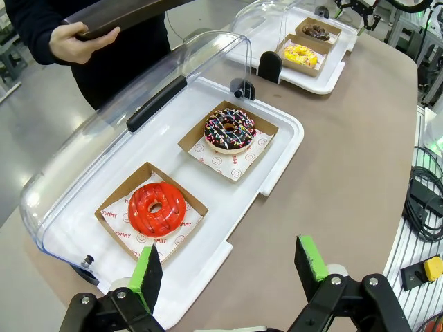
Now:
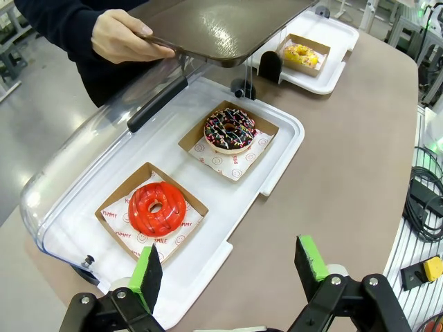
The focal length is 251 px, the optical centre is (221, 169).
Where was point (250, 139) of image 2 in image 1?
[250, 139]
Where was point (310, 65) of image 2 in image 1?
[309, 65]
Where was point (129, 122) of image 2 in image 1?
[128, 122]
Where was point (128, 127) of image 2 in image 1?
[127, 127]
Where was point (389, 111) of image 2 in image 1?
[388, 111]
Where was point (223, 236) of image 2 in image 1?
[223, 236]
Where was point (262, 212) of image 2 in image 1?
[262, 212]
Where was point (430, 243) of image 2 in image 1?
[430, 243]
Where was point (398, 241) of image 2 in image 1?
[398, 241]
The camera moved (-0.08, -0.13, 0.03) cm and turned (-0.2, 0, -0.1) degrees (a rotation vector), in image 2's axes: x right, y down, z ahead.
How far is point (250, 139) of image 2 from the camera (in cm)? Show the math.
Match in image 1: (250, 139)
Lens distortion: small
With the camera's turn undone = (250, 139) rotated by (0.2, 0, 0.1) degrees = (250, 138)
Disparity in y = 138 - 139 = -1 px, too small to triangulate
Depth: about 44.8 cm
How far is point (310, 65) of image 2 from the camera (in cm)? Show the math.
Match in image 1: (309, 65)
Lens distortion: too large to triangulate
Depth: about 57.2 cm
